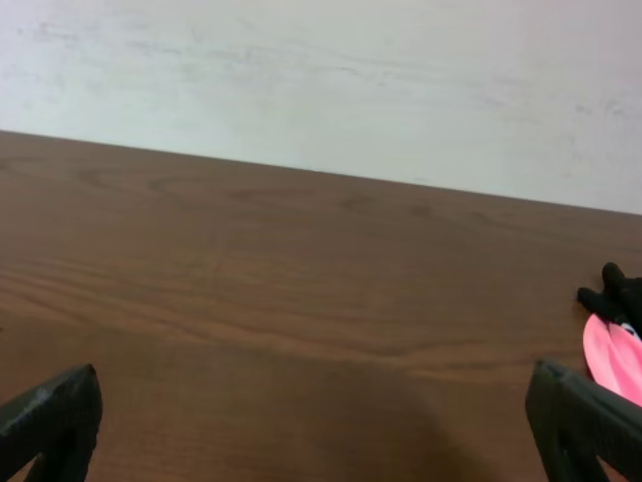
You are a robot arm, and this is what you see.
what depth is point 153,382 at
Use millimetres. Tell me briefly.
Seen from the camera, point 153,382 lies at a depth of 283 mm.

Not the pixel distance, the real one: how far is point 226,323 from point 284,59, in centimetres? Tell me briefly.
A string stretched from point 226,323 to point 284,59 would measure 35.5 cm.

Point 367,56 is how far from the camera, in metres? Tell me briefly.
The range from the camera to point 367,56 is 0.529 m.

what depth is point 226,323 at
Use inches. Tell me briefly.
Point 226,323 sits 13.3 in from the camera.

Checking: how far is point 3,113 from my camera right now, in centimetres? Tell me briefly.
Along the camera's viewing axis, point 3,113 is 61.2 cm out.

